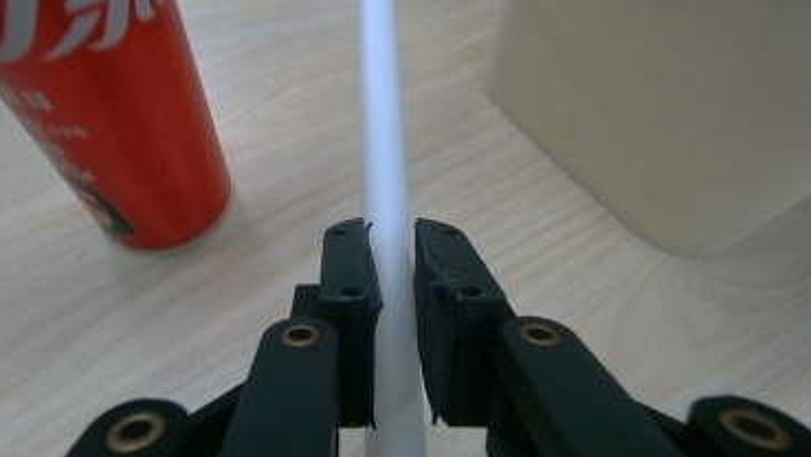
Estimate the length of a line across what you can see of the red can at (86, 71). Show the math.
Physical span ≈ 5.4 cm
Opposite edges: (22, 122), (175, 3)
Span in the image = √((175 - 22)² + (122 - 3)²) = 194 px
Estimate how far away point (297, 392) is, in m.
0.058
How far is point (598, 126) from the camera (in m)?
0.192
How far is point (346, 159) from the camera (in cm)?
22.1
